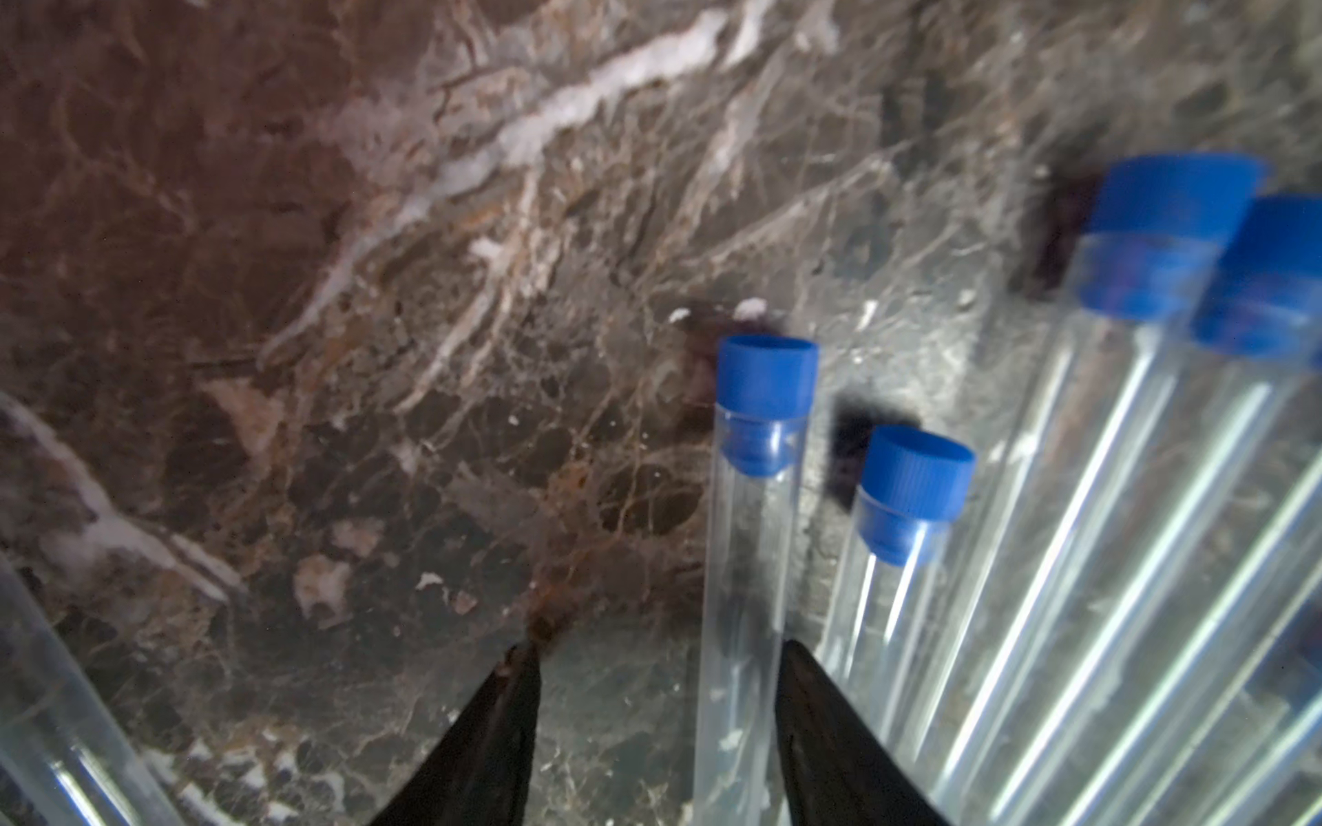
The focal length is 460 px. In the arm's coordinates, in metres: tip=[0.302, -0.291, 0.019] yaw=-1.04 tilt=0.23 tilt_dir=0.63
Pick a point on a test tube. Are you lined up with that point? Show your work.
Test tube: at (741, 617)
Spot straight below the gripper: (651, 651)
Error right in the picture: about 0.019 m
Error up in the picture: about 0.009 m
Picture right, in the arm's axes = (cos(yaw), sin(yaw)) = (cos(-1.04), sin(-1.04)) = (0.506, -0.862)
Picture up, in the arm's axes = (-sin(yaw), cos(yaw)) = (0.862, 0.506)
Move = error right * picture right + error up * picture up = 0.019 * (0.506, -0.862) + 0.009 * (0.862, 0.506) = (0.017, -0.012) m
Target = tip + move = (0.302, -0.291) + (0.017, -0.012) = (0.319, -0.303) m
Length of the move = sqrt(0.017^2 + (-0.012)^2) = 0.021 m
Lined up (within 0.02 m)? 0.021 >= 0.02, so no
